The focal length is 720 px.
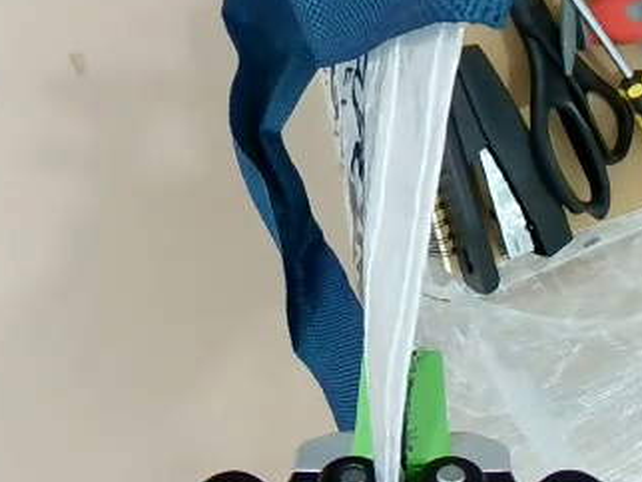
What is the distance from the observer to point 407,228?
100mm

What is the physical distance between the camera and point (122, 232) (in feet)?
1.29

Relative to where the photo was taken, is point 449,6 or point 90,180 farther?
point 90,180

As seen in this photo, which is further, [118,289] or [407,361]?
[118,289]

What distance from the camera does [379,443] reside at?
4.14 inches

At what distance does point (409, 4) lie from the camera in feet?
0.30

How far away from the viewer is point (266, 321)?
41.0 centimetres

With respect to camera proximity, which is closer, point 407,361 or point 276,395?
point 407,361

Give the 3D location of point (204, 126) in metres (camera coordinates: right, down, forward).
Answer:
(-0.065, -0.062, 0.388)

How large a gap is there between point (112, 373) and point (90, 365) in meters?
0.01

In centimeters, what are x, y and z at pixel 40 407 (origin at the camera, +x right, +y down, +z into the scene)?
(-17.0, 10.0, 40.7)

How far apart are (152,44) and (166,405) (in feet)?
0.67

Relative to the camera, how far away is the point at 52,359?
0.40 meters

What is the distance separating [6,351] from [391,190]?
1.199 ft

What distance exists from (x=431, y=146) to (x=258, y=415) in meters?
0.35

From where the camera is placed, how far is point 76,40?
0.37 meters

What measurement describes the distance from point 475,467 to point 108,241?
0.33m

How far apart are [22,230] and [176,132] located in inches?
4.14

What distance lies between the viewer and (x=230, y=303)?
16.00 inches

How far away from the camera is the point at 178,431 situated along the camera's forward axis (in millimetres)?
417

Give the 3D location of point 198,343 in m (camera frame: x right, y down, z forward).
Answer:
(-0.071, 0.059, 0.409)
